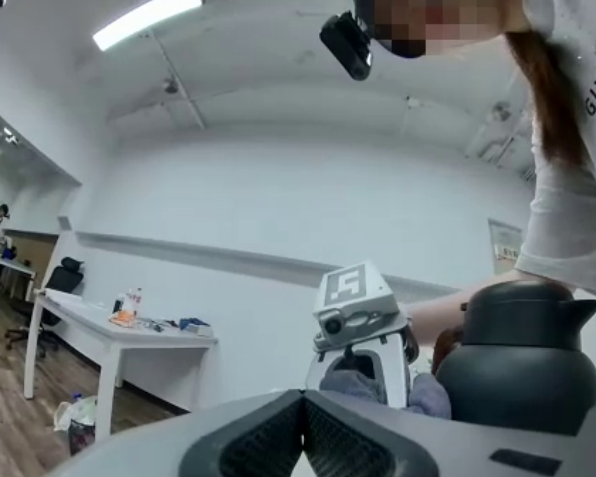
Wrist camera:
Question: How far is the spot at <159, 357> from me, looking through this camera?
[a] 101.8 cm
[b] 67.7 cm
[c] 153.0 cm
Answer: [c]

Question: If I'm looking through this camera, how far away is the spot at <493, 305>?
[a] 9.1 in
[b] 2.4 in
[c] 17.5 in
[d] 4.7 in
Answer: [d]

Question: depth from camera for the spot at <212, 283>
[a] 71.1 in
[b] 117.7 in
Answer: [a]

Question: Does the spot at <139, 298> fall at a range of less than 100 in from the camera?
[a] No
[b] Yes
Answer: [b]

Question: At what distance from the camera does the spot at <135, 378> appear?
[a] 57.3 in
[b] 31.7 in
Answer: [a]

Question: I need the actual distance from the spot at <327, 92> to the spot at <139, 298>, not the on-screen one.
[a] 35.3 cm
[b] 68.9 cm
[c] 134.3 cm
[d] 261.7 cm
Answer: [d]

